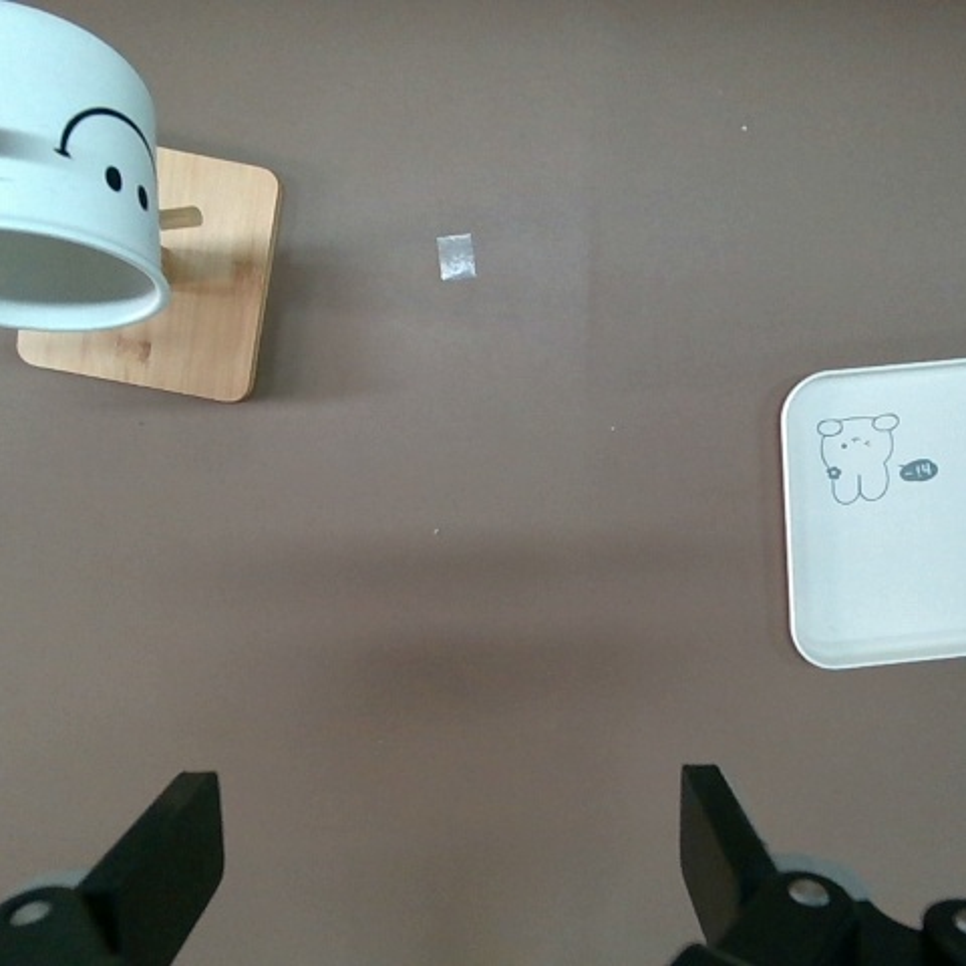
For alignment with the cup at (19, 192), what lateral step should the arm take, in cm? left 14.1 centimeters
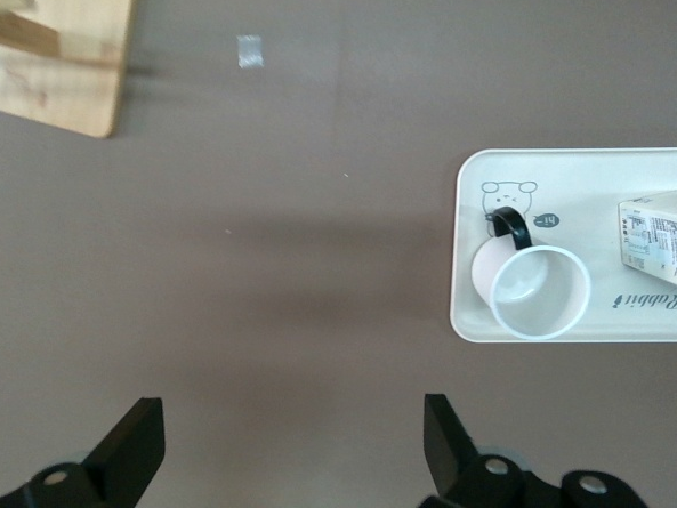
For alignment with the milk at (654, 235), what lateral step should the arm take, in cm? right 33.4 centimeters
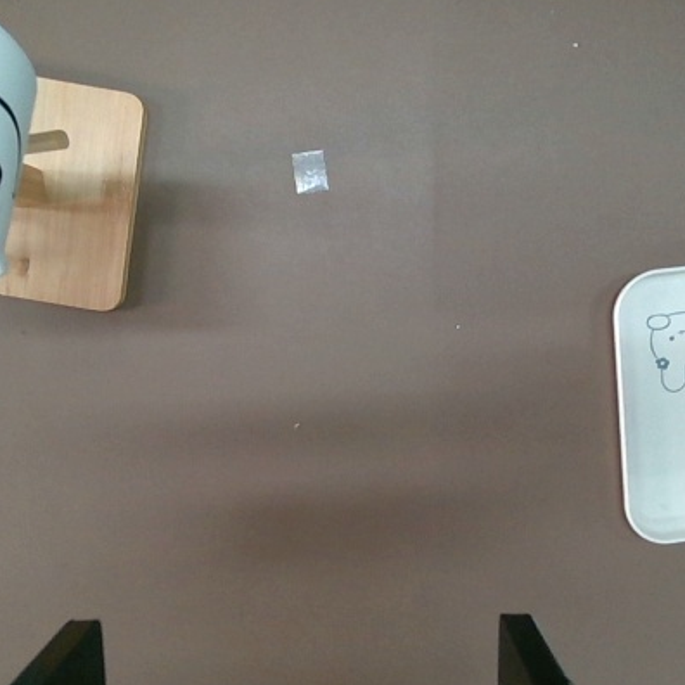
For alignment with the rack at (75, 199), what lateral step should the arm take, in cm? left 19.0 centimeters
